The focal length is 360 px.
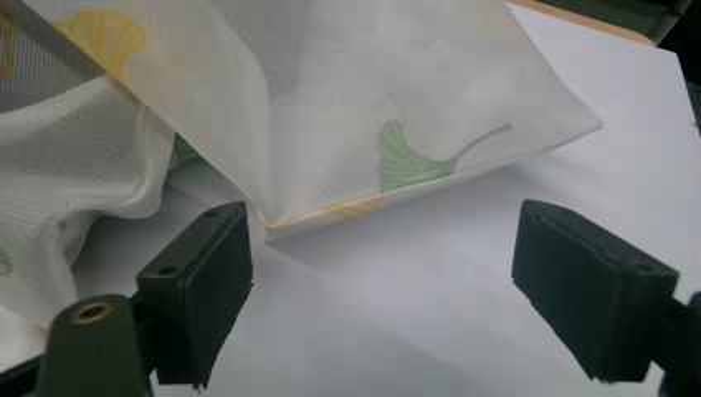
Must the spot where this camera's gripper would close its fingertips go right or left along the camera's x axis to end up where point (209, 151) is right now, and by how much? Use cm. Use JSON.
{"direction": "left", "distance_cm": 5.2}

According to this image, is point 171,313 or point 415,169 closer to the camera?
point 171,313

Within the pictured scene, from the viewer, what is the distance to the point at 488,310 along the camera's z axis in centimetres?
14.9

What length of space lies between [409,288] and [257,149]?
0.08 m

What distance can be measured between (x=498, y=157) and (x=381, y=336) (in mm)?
86

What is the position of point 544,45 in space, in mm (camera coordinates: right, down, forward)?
(169, -132, 309)

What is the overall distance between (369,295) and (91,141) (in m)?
0.11

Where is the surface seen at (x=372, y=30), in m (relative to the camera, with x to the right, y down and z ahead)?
(0.009, -0.064, 0.136)

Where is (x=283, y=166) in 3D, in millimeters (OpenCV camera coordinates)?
(-23, -11, 124)

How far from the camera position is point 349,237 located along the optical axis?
0.529ft

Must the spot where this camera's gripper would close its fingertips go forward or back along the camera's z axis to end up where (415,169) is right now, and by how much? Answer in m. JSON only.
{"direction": "forward", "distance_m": 0.027}

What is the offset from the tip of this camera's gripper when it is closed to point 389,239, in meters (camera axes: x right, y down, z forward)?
(0.009, 0.012, 0.051)

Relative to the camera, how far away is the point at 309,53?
0.13 meters

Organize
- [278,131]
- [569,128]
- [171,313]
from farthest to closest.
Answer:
1. [569,128]
2. [278,131]
3. [171,313]

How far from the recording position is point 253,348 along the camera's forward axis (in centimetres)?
12.6

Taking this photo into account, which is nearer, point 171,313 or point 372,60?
point 171,313

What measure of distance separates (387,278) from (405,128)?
6.2cm

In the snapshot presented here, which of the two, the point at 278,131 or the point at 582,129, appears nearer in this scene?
the point at 278,131

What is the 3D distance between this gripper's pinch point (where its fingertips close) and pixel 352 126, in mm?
40

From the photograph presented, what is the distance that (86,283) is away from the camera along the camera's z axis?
133 millimetres

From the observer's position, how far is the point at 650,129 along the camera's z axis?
0.25 m

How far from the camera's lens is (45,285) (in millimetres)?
106

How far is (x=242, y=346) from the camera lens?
12.6cm

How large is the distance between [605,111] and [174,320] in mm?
298

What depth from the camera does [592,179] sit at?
0.21m

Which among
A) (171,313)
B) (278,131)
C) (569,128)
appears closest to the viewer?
(171,313)
